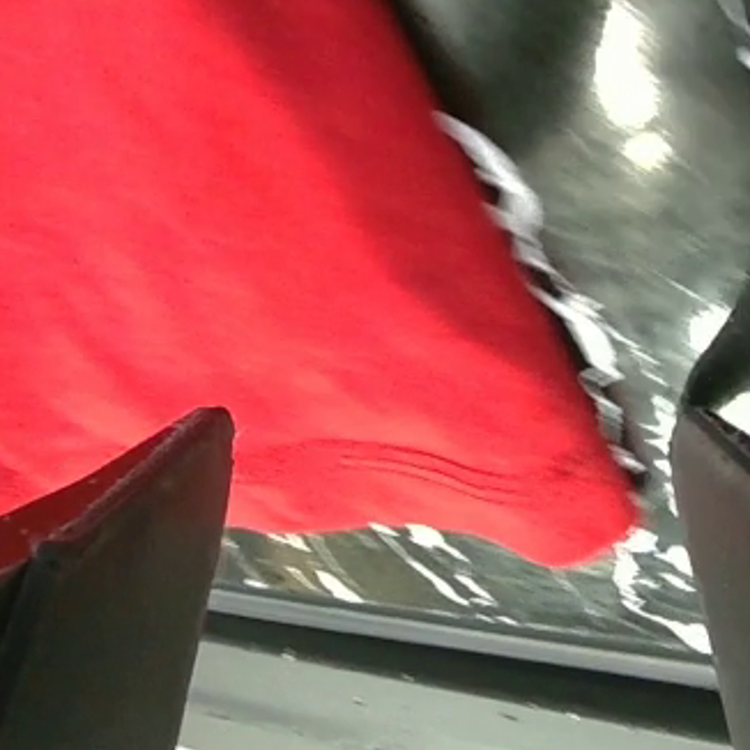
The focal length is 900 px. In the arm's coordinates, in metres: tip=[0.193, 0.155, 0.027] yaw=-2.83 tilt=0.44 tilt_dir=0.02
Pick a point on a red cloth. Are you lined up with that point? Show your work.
Red cloth: pixel (86, 164)
Going straight down, the gripper lands at: (478, 380)
Gap right in the image ≈ -0.076 m
Gap up in the image ≈ 0.026 m
Image right, in the arm's axes = (cos(yaw), sin(yaw)) = (cos(-2.83), sin(-2.83)) = (-0.952, -0.307)
Image up, in the arm's axes = (-sin(yaw), cos(yaw)) = (0.307, -0.952)
Move = gap right × image right + gap up × image up = -0.076 × (-0.952, -0.307) + 0.026 × (0.307, -0.952) = (0.080, -0.001) m
Goal = tip + move = (0.193, 0.155) + (0.080, -0.001) = (0.273, 0.154) m
Distance to move = √(0.080² + (-0.001)²) = 0.080 m
Lined up (within 0.02 m)? 0.080 ≥ 0.02, so no
